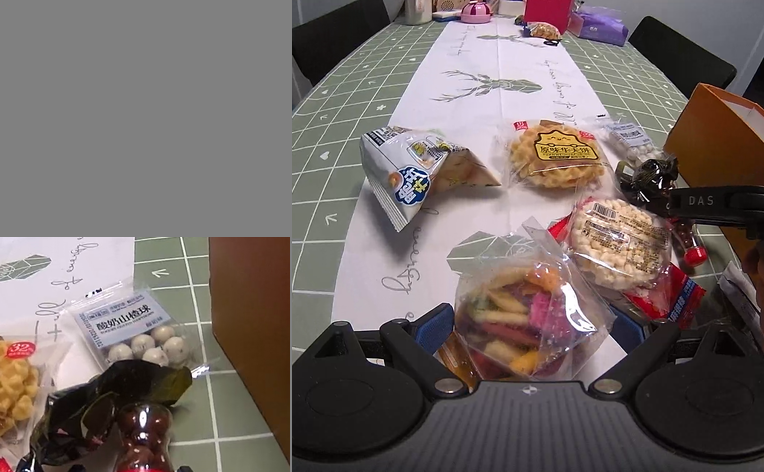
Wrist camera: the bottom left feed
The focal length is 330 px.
1. 9.8 cm — is the black wrapper at (87, 419) closer than that to the camera? Answer yes or no.
no
2. Say the depth of the spot at pixel (49, 389). A rough figure will do. Answer in a sentence.
It's 21 cm away.
3. Which is nearer to the camera, would you say: the yogurt ball pack at (137, 331) or the spot at pixel (118, 281)? Answer in a sentence.
It looks like the yogurt ball pack at (137, 331) is nearer.
4. The spot at pixel (61, 415) and the spot at pixel (30, 351): which of them is farther from the lens? Answer in a sentence.
It's the spot at pixel (30, 351).
5. Based on this photo, what's the distance between the black wrapper at (87, 419) and the yogurt ball pack at (137, 331)? A rough figure will do. Tell me briefly.
Close to 10 cm.
6. Say the depth of the spot at pixel (205, 467). A rough figure will do. Tell me briefly.
Approximately 17 cm.
7. Determine the distance from the spot at pixel (118, 281) to the spot at pixel (205, 467). A rough figure will do. Tell me briefly.
Roughly 18 cm.
